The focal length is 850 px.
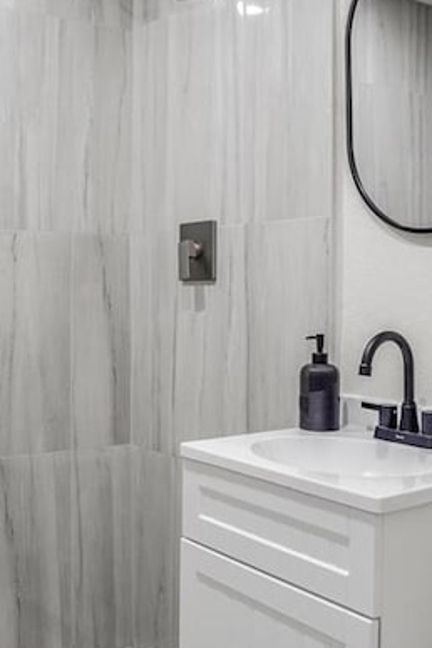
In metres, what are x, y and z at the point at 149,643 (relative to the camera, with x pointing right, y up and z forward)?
(-0.21, -0.97, 2.66)

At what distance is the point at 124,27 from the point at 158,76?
24cm

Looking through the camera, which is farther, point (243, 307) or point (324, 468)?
point (243, 307)

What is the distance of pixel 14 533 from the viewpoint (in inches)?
99.0

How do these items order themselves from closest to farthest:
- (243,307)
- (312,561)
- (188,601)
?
1. (312,561)
2. (188,601)
3. (243,307)

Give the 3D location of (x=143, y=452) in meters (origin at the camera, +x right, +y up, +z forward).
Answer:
(-0.23, -0.40, 2.70)

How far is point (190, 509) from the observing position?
70.0 inches

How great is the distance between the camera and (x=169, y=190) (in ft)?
8.35

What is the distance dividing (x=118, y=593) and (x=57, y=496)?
1.27 feet

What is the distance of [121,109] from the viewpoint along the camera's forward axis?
2679 millimetres

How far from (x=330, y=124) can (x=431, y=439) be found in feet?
2.53

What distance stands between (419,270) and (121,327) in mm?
1152

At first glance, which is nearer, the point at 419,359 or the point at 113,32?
the point at 419,359

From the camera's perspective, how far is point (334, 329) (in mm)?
2057

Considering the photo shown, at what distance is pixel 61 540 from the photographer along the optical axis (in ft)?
8.58

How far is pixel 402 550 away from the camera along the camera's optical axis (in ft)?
4.55

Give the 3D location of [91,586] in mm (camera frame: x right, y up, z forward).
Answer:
(-391, -809, 2677)

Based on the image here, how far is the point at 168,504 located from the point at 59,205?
3.14 feet

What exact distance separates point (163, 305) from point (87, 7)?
0.97 meters

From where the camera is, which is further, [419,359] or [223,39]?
[223,39]

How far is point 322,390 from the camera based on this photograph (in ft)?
6.40

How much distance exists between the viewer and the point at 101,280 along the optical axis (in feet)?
8.73

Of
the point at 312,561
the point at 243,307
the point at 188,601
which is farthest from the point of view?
the point at 243,307
